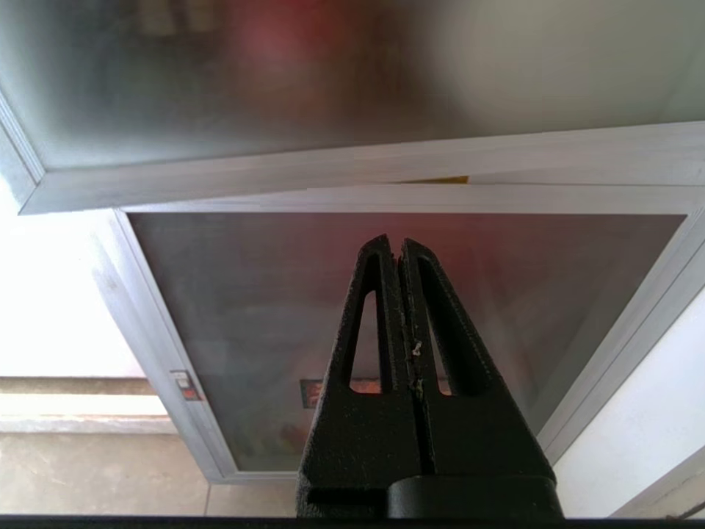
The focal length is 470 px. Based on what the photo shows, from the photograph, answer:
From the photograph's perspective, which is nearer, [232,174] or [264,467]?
[232,174]

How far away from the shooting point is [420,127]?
373 millimetres

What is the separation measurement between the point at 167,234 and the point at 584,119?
376mm

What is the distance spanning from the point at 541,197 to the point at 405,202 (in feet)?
0.398

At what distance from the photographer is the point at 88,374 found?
1.016m

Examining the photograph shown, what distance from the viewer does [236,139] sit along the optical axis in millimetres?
383

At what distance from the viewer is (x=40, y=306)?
0.842 meters

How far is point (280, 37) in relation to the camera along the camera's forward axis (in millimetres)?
327

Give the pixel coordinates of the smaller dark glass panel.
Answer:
[250,293]

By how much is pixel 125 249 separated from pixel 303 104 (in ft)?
0.771

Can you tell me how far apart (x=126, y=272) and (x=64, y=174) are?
0.393 ft

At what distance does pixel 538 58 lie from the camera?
1.096 ft

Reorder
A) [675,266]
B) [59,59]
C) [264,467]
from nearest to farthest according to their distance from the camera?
[59,59] → [675,266] → [264,467]

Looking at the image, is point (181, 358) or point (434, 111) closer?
point (434, 111)

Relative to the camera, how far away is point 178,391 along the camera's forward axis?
66.2 centimetres

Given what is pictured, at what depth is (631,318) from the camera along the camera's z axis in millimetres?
553

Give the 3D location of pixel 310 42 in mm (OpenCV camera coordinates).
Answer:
(-29, -154, 329)

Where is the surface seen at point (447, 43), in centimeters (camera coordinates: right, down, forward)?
(6.7, -15.4, 32.9)
